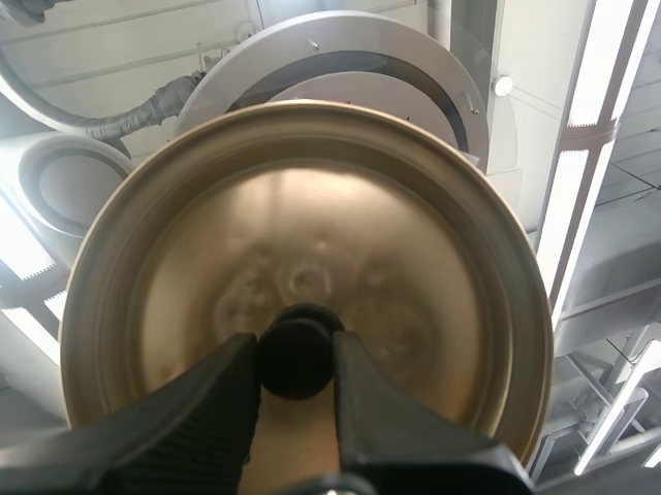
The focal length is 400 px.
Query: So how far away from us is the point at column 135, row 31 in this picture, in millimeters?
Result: 1715
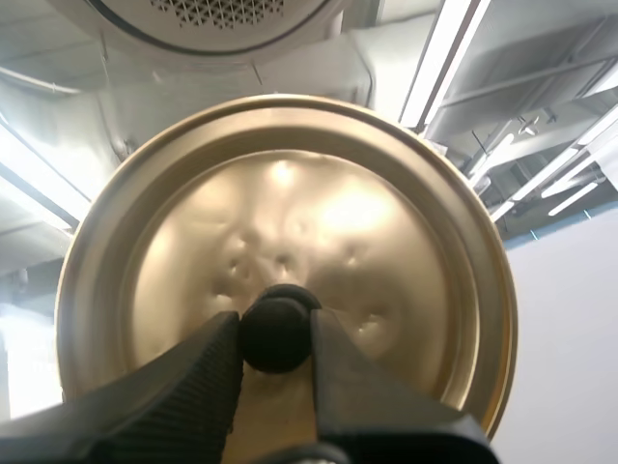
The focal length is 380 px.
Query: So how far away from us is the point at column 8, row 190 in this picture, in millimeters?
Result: 1695
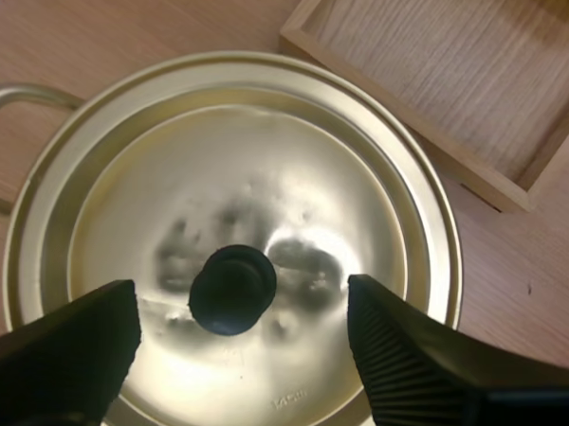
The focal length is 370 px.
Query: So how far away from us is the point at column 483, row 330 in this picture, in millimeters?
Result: 215
